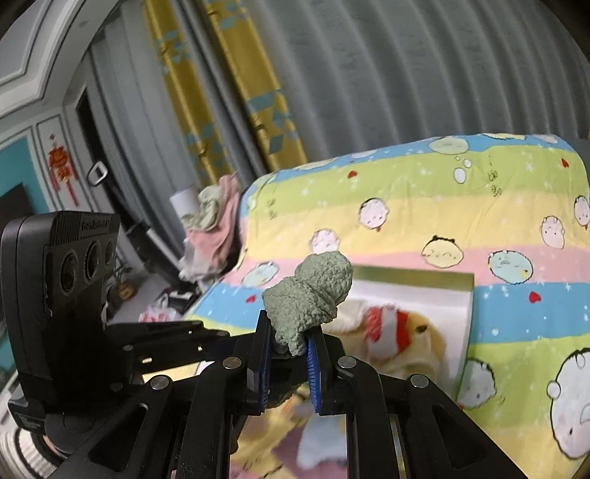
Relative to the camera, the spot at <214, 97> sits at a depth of 91.1 centimeters.
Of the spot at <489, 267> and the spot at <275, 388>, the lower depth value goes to the spot at <275, 388>.
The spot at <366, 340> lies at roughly 24.4 centimeters from the camera.
